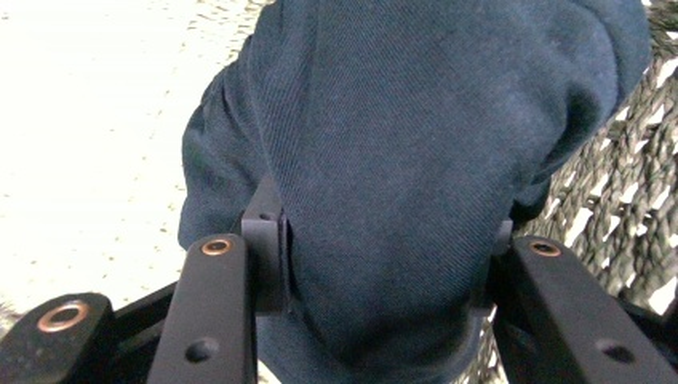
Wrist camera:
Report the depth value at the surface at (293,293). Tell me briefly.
Depth: 8.7 centimetres.
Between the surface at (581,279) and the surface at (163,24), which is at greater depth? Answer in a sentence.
The surface at (163,24) is the farther one.
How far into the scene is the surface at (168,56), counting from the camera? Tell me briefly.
Maybe 18.2 centimetres.
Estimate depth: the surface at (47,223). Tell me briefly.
20.2 centimetres from the camera.
